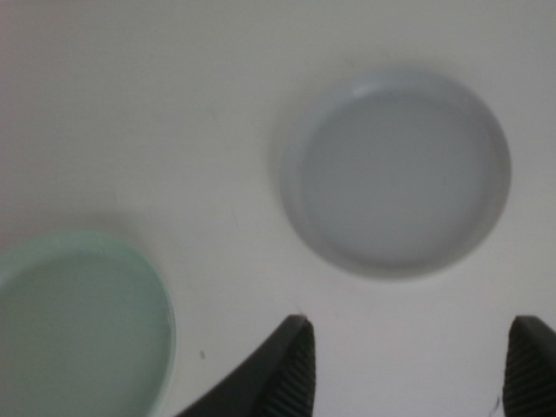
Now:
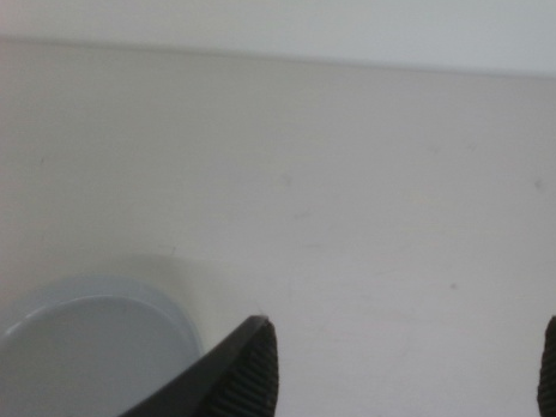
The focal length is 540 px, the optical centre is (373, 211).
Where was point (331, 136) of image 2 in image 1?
[242, 70]
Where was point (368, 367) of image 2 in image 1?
[311, 278]
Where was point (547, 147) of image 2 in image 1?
[448, 53]
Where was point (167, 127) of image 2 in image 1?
[75, 85]
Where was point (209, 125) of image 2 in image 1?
[117, 76]
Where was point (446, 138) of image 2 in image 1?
[354, 57]
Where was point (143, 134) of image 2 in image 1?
[51, 96]
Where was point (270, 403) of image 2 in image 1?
on the gripper
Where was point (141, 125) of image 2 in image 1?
[48, 86]
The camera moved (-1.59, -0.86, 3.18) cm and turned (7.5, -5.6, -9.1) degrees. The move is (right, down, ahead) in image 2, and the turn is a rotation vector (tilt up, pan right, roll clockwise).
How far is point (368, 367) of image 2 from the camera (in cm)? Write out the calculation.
Same point in image 1: (311, 278)
Lens distortion: small
With the camera's turn undone = (311, 278) rotated by (-7.5, 5.6, 9.1) degrees = (347, 344)
Disparity in y = 344 − 367 = -23 px
Pixels from centre = 344 − 211 = 133 px
Depth = (focal length × move down − pixels from centre × move ahead) ÷ disparity = (540 × (-0.86) − 133 × 3.18) ÷ (-23) = (-464.4 − 422.94) ÷ (-23) = -887.34 ÷ (-23) = 38.6 cm
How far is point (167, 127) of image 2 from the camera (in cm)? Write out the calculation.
Same point in image 1: (75, 85)
Lens distortion: small
With the camera's turn undone = (75, 85) rotated by (-7.5, 5.6, 9.1) degrees = (163, 123)
Disparity in x = 163 − 167 = -4 px, too small to triangulate
Depth ≈ 51.7 cm
